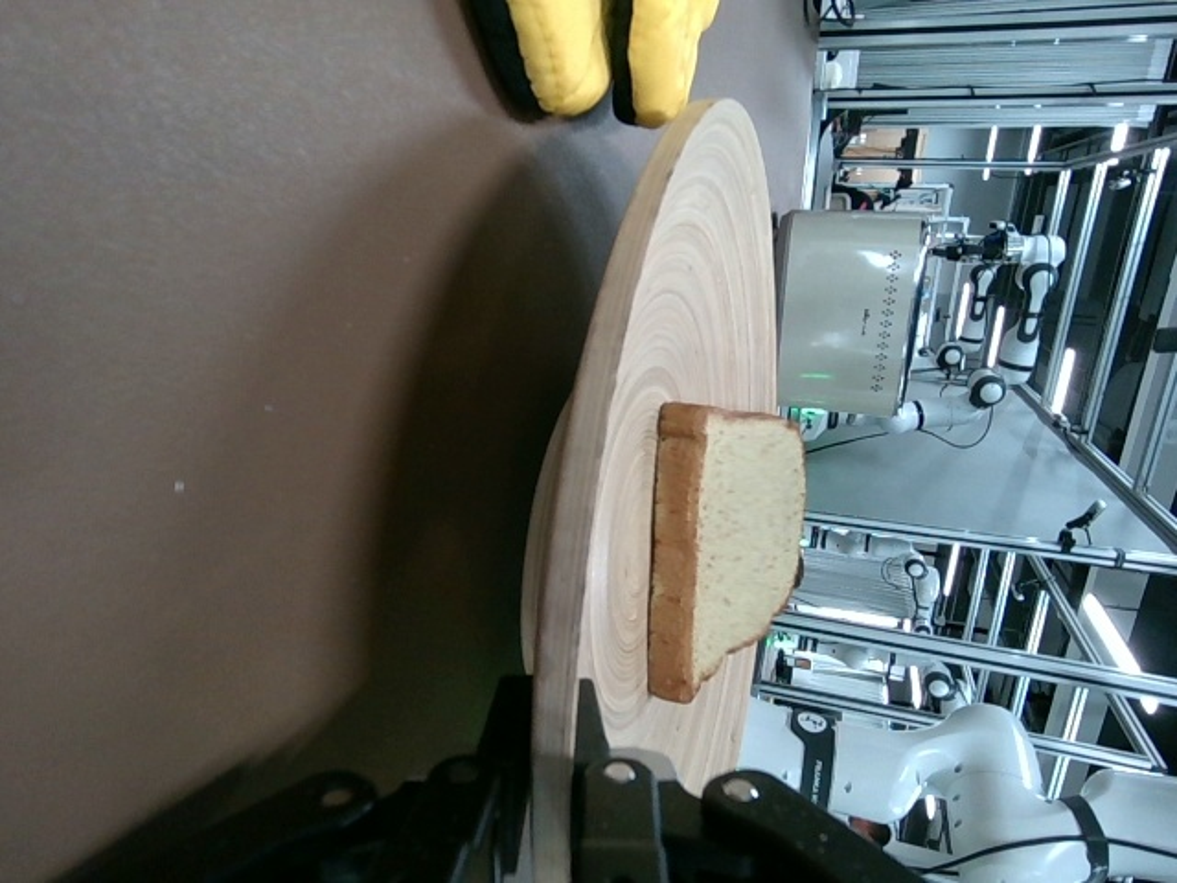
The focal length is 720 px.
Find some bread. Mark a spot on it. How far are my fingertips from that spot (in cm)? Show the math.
Where the fingertips would meet: pixel (549, 718), depth ≈ 16.4 cm
Bread: pixel (729, 477), depth ≈ 24.1 cm
Ahead = object depth - fingertip depth = 24.1 - 16.4 = 7.7 cm
Right of the fingertips ≈ 5.6 cm
Down from the fingertips ≈ -5.3 cm
Distance = √(ahead² + right² + down²) = √(7.7² + 5.6² + (-5.3)²) = 10.9 cm
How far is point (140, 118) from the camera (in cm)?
8.6
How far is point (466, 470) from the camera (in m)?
0.176
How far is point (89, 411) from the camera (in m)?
0.084
